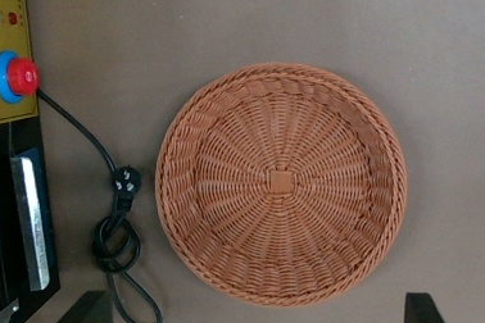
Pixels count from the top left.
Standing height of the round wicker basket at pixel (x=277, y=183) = 2 inches
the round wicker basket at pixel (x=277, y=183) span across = 11 inches
